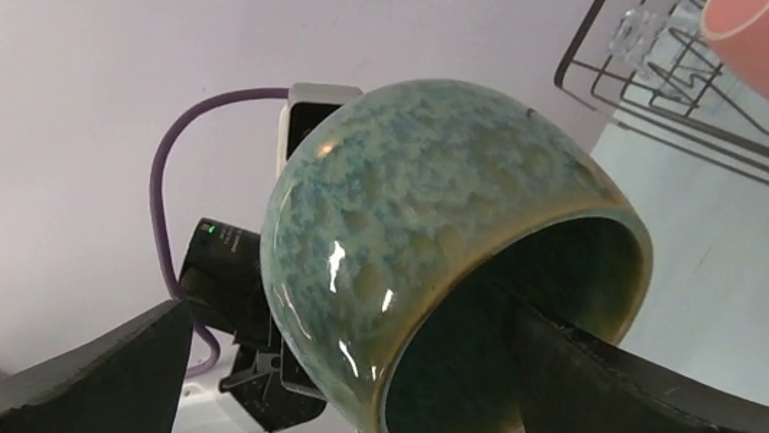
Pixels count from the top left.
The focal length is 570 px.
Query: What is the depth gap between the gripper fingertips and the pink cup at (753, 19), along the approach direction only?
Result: Approx. 20.2 cm.
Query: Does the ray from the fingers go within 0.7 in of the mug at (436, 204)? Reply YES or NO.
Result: NO.
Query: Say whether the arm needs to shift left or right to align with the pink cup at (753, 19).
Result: For the pink cup at (753, 19), it's right.
